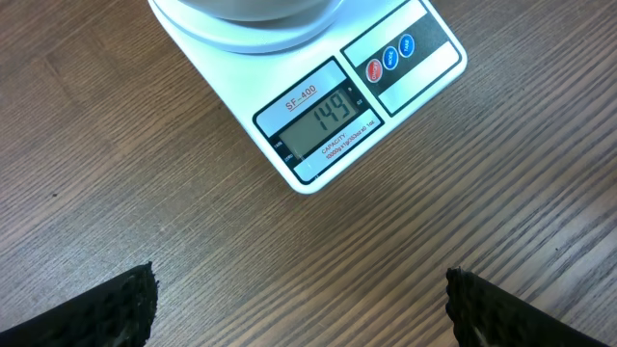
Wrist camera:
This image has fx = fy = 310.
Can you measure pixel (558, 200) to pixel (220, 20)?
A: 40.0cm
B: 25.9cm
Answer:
B
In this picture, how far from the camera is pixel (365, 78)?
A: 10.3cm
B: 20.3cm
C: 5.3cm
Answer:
B
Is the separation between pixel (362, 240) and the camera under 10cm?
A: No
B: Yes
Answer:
A
